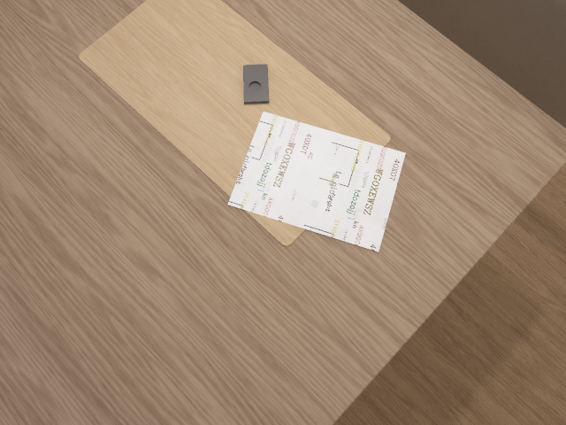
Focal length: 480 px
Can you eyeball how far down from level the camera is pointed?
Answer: 72 deg
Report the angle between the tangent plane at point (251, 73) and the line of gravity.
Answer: 90 deg
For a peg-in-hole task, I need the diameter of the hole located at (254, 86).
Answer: 26mm
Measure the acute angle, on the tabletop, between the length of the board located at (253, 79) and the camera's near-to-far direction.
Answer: 2 deg
